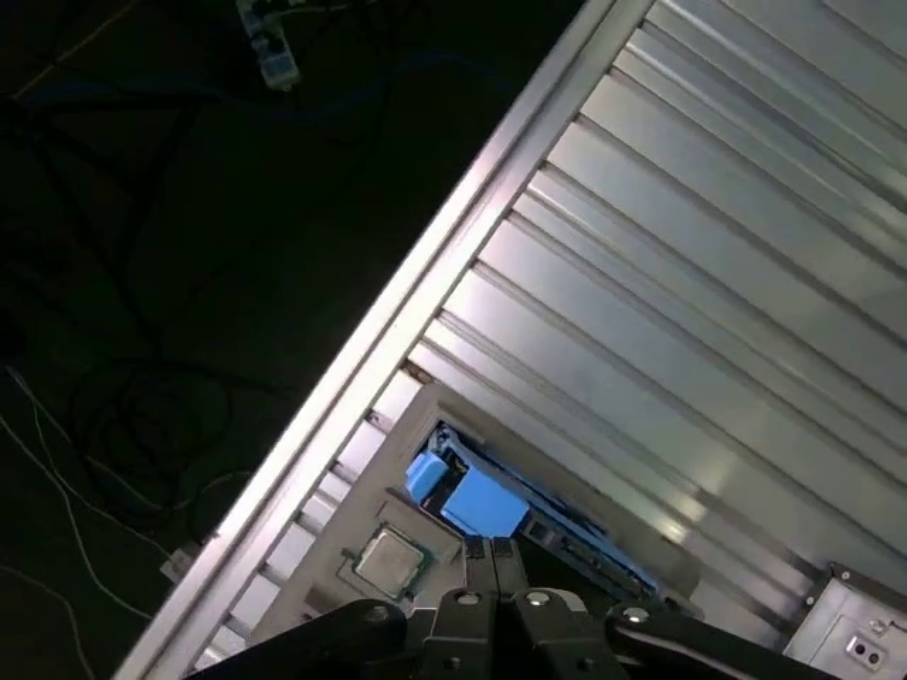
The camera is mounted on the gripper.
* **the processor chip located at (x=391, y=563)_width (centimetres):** 3.7
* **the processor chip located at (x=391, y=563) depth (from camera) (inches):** 13.4
